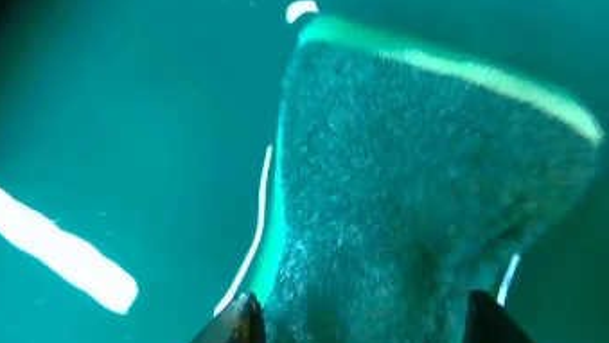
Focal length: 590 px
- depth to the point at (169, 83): 13 cm.
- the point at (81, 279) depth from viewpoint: 14 cm.
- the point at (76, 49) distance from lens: 13 cm.
